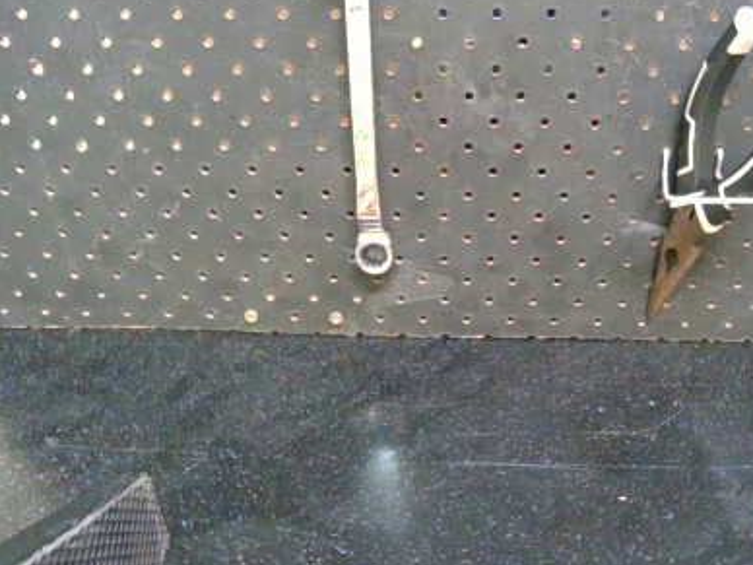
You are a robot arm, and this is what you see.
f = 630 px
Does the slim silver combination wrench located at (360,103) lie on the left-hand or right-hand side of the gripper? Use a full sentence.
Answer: To center on the slim silver combination wrench located at (360,103), the arm must translate left.
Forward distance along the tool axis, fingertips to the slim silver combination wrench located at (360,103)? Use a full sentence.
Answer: The along-axis distance from the fingertips to the slim silver combination wrench located at (360,103) works out to 247 mm.
